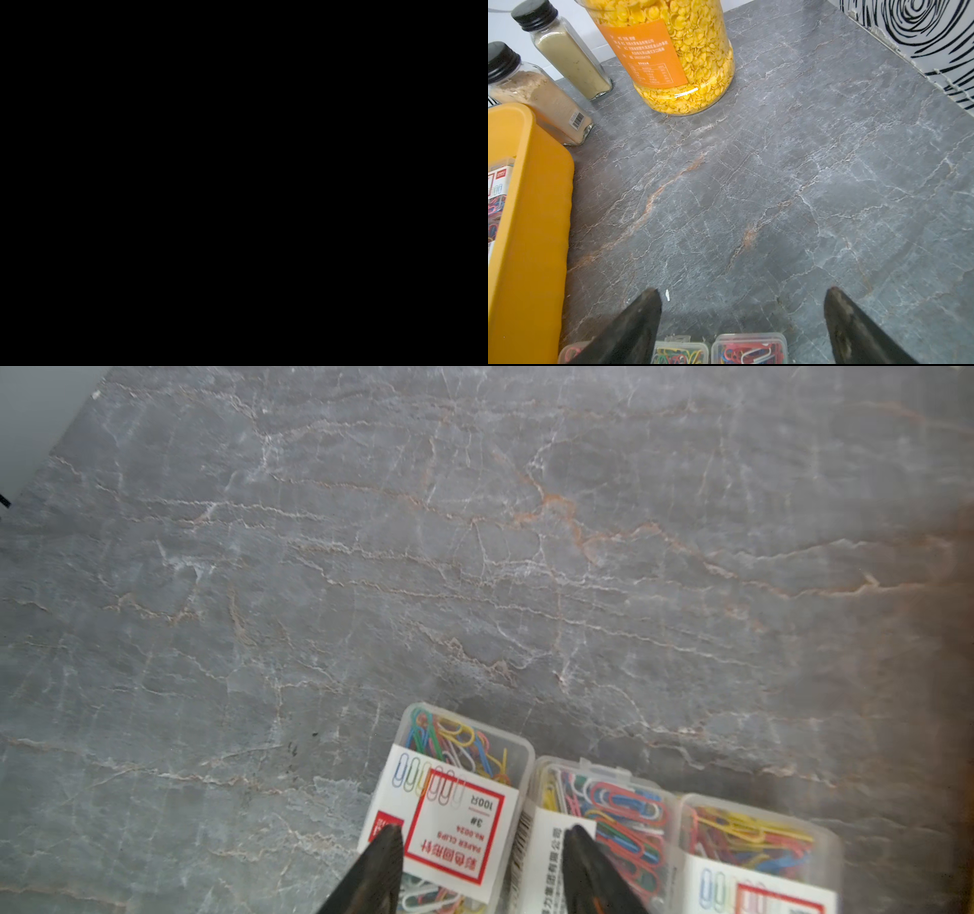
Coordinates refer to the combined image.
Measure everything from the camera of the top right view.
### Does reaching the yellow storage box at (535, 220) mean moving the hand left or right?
Pretty sure it's left.

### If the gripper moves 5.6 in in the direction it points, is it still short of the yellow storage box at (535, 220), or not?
No.

